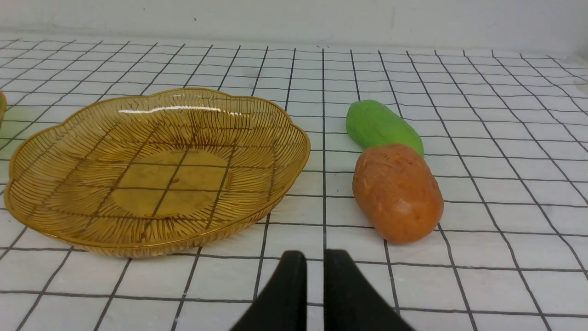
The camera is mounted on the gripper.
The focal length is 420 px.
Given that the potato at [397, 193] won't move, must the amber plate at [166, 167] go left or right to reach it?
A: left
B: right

B

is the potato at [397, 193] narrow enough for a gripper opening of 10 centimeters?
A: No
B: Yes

B

